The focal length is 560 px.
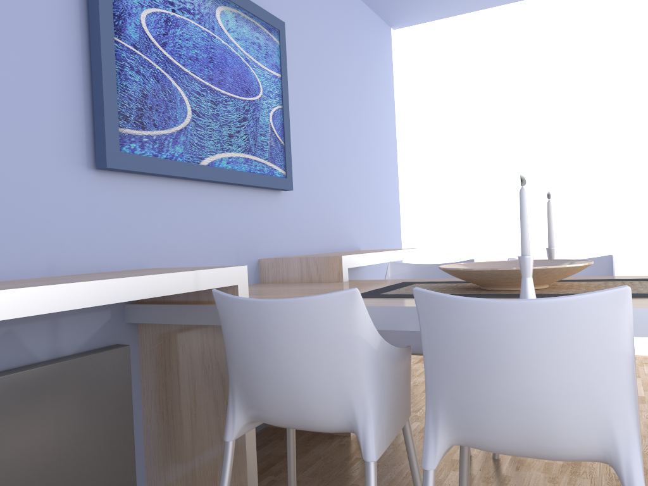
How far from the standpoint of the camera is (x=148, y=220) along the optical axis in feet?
7.05

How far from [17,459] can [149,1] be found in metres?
1.62

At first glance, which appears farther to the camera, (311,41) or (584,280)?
(311,41)

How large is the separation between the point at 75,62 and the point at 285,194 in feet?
4.53

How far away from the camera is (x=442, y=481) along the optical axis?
208cm

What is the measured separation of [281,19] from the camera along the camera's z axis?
10.2 ft

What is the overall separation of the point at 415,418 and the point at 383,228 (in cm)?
185

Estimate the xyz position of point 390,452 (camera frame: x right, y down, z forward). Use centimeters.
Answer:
(28, 89, 239)

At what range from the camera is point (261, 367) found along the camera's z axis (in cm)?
145

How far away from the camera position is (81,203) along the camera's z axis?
188cm

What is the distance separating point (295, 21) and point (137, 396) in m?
2.26

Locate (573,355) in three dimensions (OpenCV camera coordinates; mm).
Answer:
(493, 224, 1112)

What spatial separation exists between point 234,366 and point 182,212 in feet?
3.21

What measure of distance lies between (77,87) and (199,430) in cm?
124

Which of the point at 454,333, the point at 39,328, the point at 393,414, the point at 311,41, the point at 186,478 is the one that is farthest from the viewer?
the point at 311,41

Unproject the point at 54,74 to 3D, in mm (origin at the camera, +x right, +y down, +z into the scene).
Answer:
(-869, -541, 1806)

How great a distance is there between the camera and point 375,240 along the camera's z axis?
4224mm

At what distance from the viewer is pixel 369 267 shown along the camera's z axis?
4.09m

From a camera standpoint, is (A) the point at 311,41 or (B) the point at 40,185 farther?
(A) the point at 311,41

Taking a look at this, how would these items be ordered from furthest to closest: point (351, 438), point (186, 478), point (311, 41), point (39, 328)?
1. point (311, 41)
2. point (351, 438)
3. point (186, 478)
4. point (39, 328)

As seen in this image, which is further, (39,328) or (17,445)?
(39,328)

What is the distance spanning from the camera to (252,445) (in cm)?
190

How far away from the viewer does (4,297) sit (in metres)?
1.15
